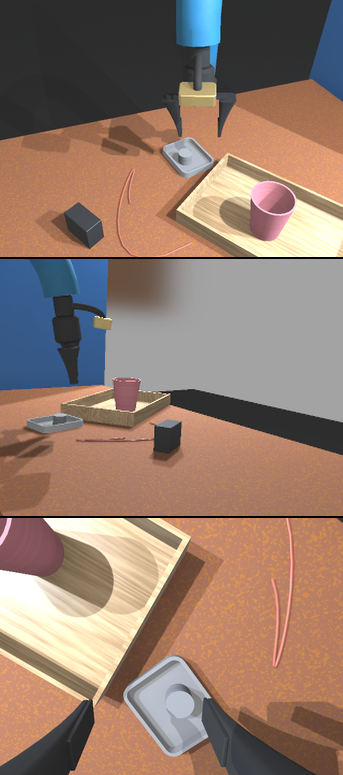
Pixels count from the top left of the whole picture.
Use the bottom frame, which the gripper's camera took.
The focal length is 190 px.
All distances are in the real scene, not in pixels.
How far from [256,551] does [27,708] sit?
0.326m

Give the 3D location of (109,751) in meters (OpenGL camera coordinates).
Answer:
(-0.080, -0.133, -0.232)

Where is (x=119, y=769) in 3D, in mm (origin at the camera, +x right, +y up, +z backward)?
(-68, -158, -235)

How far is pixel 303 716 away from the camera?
0.235m

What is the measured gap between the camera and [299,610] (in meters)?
0.219

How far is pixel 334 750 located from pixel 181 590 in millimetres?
260

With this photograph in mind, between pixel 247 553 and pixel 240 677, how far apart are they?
0.136 metres

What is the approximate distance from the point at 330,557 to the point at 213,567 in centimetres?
12.0

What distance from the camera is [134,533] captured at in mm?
199

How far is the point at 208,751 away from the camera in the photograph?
0.236m

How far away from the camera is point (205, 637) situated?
0.219 m

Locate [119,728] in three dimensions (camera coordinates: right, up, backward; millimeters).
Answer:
(-66, -102, -229)

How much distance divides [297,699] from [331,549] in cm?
16.4

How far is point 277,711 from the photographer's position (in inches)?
9.16

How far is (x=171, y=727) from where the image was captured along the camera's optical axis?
227 millimetres

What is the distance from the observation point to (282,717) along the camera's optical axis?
0.234 m

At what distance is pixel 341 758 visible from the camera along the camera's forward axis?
243 millimetres
